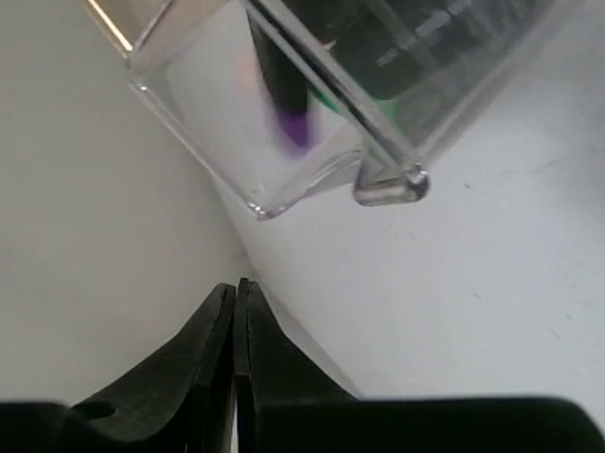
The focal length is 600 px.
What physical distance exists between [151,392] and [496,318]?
25.3 cm

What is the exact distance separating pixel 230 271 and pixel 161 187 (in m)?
0.342

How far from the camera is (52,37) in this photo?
0.474 metres

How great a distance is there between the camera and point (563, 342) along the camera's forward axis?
261 millimetres

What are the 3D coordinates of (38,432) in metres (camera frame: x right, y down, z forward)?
(-0.014, 0.011, 0.032)

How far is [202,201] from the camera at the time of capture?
0.816m

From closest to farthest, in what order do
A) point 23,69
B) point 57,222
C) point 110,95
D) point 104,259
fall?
point 23,69 → point 110,95 → point 57,222 → point 104,259

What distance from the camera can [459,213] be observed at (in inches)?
10.08

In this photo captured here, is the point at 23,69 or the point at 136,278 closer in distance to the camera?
the point at 23,69

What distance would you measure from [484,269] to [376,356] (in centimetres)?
40.8

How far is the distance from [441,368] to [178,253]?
50.1cm

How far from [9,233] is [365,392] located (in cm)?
62.0

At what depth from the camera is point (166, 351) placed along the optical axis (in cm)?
9.7

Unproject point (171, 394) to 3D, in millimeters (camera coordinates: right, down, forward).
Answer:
(-17, 22, 78)

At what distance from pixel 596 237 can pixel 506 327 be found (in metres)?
0.119

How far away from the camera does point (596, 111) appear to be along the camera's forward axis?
0.506ft

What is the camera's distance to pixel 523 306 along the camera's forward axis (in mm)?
268

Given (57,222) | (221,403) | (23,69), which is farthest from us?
(57,222)

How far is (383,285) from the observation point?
43.4 centimetres

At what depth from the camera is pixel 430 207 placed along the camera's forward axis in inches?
10.90

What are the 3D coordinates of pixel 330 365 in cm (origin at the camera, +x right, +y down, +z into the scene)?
(4.8, 24.1, 105.5)
